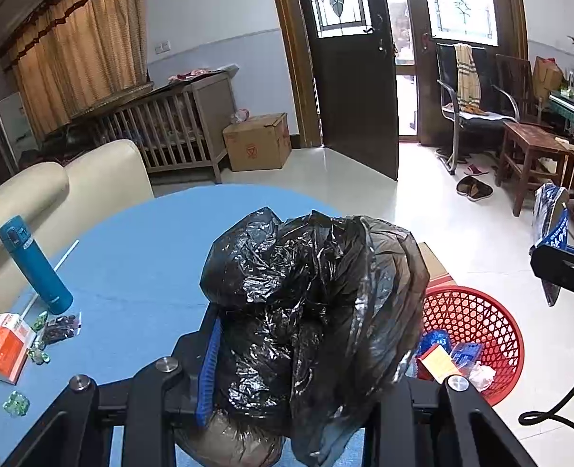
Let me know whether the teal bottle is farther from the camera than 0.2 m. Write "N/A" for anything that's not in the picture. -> Yes.
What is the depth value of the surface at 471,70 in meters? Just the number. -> 1.710
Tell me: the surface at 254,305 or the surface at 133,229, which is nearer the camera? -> surface at 254,305
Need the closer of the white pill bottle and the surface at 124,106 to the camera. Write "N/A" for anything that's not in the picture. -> N/A
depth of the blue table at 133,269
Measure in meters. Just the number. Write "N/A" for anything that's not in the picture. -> 0.555
